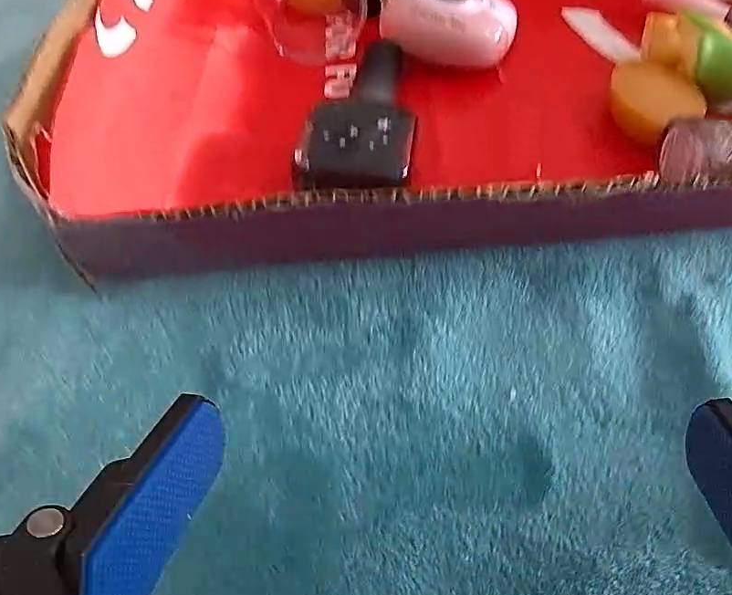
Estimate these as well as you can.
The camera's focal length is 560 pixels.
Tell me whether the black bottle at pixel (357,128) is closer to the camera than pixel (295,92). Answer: yep
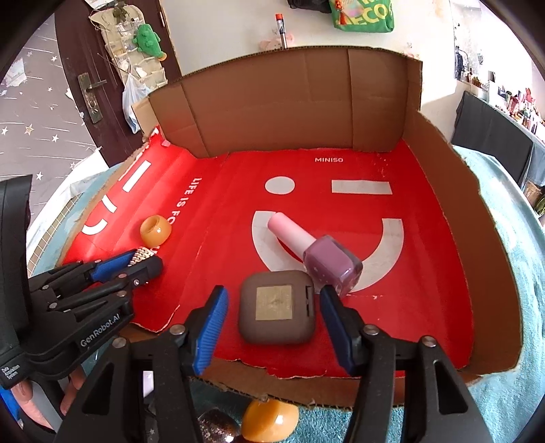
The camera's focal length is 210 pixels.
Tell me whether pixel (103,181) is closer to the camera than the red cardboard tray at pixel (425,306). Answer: nope
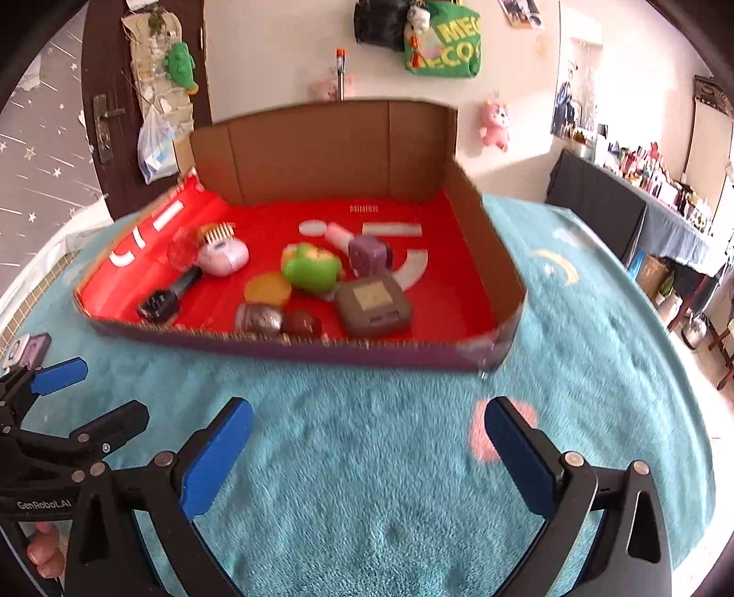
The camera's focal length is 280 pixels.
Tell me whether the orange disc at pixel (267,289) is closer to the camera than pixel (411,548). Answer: nope
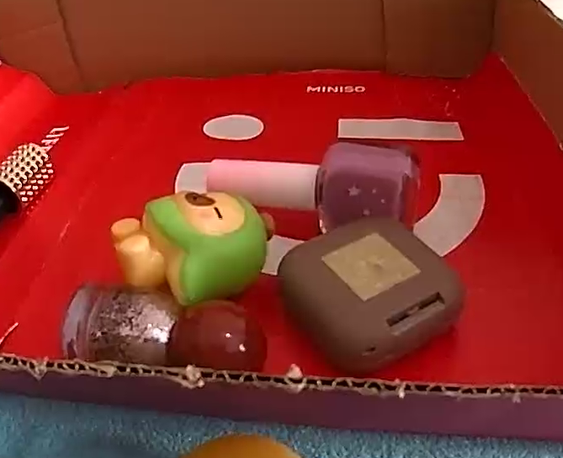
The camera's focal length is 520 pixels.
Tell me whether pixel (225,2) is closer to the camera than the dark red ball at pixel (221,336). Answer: nope
